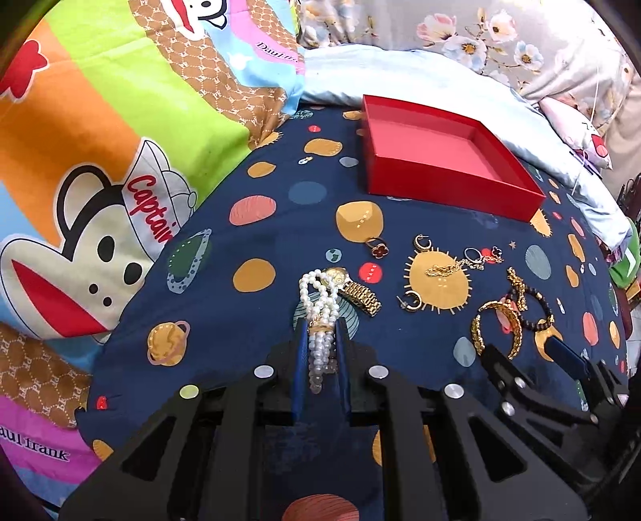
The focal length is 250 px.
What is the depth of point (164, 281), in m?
0.186
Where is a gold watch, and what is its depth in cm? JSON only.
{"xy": [350, 290], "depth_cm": 18.2}
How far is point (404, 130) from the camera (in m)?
0.367
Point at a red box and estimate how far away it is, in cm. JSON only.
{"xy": [424, 152], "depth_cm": 32.5}
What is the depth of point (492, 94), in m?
0.657
